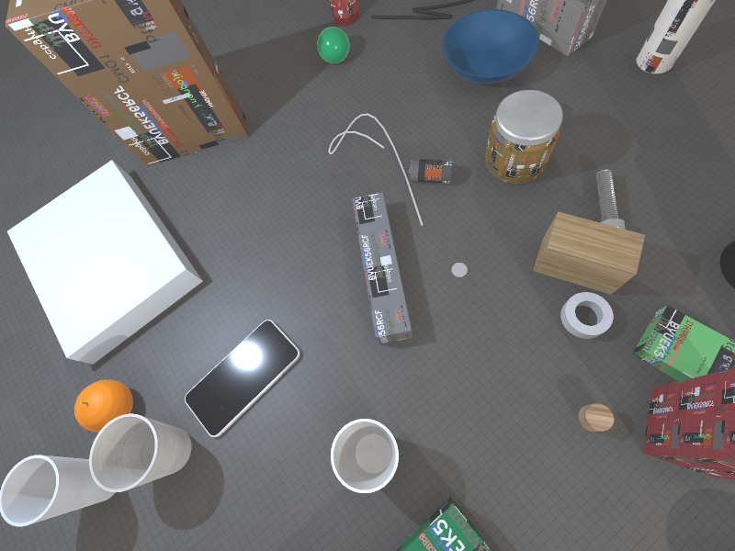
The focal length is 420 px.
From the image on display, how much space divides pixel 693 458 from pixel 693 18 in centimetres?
56.4

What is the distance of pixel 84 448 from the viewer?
1.819 ft

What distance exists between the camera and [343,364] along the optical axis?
0.55 m

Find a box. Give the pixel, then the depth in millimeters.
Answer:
(381,269), 551 millimeters

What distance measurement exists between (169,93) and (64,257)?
0.29 metres

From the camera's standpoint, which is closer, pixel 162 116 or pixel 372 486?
pixel 372 486

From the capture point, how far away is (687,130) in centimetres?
61.0

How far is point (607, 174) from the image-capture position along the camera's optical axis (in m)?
0.57

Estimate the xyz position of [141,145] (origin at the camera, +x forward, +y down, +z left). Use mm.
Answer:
(679, -212, 368)

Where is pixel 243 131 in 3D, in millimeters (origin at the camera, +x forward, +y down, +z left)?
(704, -242, 208)

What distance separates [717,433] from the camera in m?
0.36

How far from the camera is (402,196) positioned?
633 millimetres

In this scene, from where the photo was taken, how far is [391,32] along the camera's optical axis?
0.77 m

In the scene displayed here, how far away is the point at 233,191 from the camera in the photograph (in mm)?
679

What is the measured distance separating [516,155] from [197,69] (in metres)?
0.46

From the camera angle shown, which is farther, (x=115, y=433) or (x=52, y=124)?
(x=52, y=124)

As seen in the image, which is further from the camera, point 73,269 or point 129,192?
point 129,192

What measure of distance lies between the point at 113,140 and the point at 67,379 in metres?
0.43

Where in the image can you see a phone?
(242,377)
